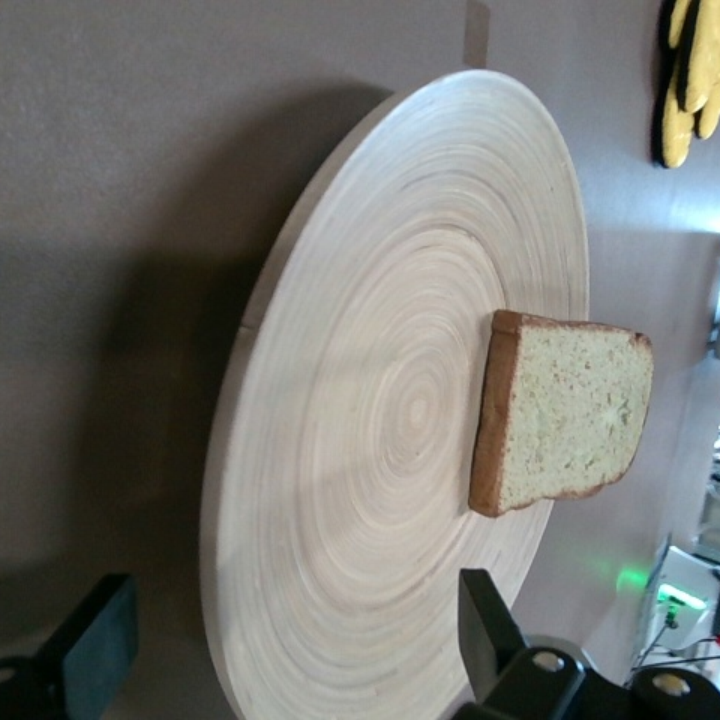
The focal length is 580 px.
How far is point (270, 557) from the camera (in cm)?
19.5
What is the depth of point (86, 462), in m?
0.17
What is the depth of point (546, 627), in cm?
61.1
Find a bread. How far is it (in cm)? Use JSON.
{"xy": [566, 381], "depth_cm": 34.8}
